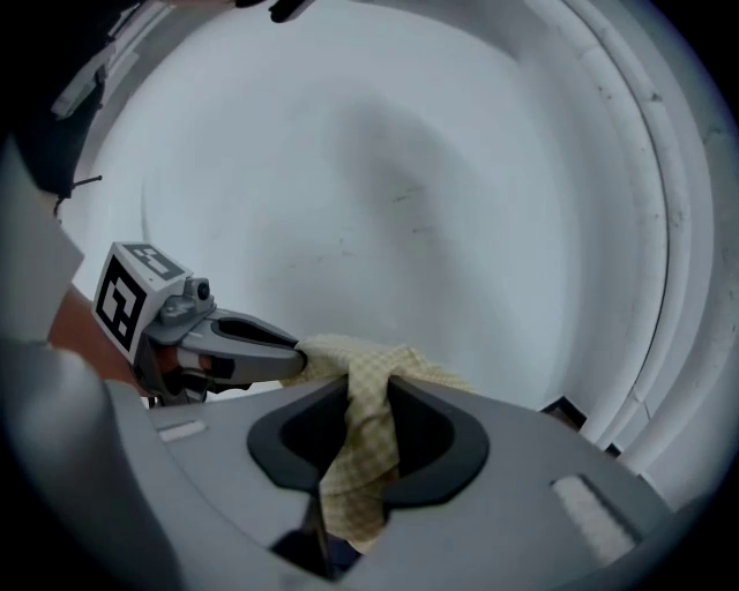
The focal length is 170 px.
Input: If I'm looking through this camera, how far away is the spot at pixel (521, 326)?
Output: About 42.9 cm.
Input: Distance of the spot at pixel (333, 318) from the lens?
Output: 42.4 cm.
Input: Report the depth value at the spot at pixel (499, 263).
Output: Around 39.1 cm.
